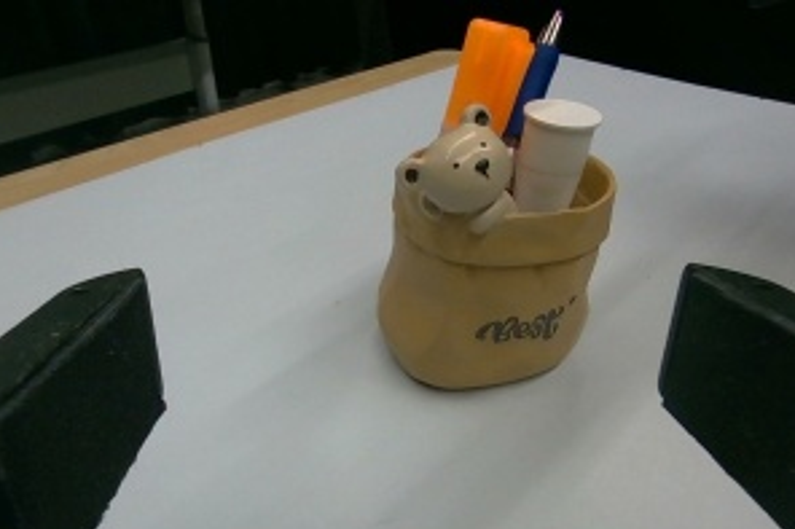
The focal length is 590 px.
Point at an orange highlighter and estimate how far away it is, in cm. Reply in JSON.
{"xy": [495, 55], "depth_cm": 19.9}
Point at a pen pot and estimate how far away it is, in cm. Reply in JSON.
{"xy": [484, 302], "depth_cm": 20.4}
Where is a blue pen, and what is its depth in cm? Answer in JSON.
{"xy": [543, 63], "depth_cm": 22.0}
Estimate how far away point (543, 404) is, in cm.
23.0
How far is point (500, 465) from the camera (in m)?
0.207
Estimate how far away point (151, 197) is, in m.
0.369
